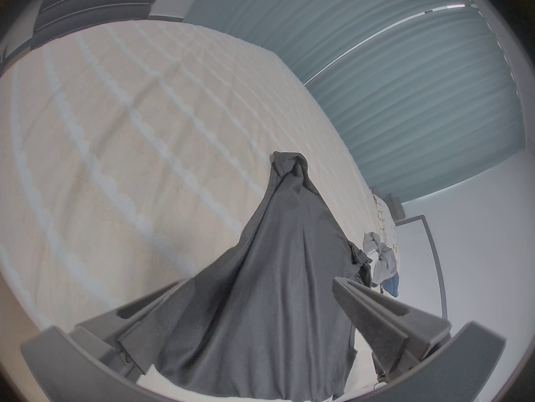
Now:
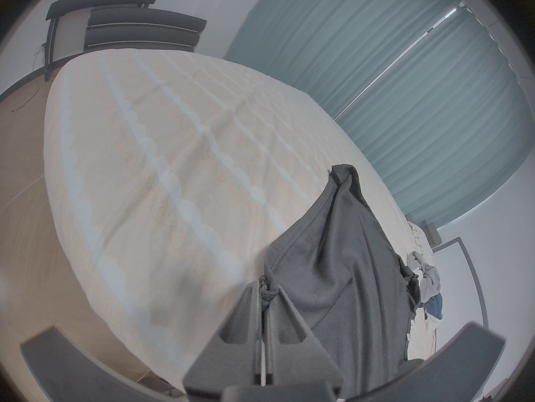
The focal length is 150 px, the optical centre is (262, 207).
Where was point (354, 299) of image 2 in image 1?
[272, 316]
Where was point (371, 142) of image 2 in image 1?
[342, 111]
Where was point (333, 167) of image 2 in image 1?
[275, 155]
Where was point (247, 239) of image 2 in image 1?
[135, 281]
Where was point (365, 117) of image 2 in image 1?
[339, 84]
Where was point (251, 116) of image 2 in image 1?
[163, 99]
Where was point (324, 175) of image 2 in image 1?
[260, 165]
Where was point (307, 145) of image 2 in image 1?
[244, 125]
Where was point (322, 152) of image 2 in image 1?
[267, 131]
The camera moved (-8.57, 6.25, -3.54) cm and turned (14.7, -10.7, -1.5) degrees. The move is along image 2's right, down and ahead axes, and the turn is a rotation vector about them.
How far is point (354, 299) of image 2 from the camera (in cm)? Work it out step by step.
In image 1: (272, 316)
Lens distortion: too large to triangulate
Estimated depth ≈ 16.1 cm
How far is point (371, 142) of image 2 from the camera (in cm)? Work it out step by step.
In image 1: (342, 111)
Lens distortion: too large to triangulate
Estimated depth ≈ 119.5 cm
